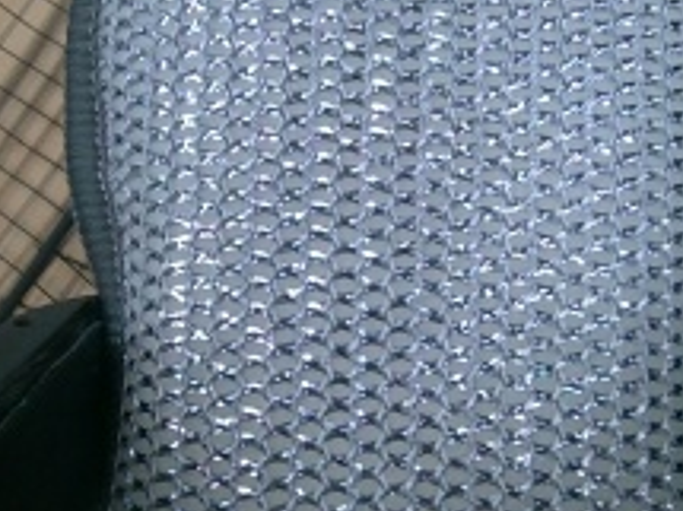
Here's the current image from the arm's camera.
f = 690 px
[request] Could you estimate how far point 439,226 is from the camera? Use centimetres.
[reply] 7.8
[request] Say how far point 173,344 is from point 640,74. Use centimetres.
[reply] 6.2
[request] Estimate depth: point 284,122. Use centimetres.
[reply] 7.9
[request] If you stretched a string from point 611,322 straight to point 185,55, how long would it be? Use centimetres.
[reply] 5.7
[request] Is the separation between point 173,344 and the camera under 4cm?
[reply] no
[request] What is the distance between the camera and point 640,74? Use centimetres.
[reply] 8.0
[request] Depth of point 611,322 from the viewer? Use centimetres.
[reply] 7.7
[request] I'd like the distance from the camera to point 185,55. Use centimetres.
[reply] 8.0
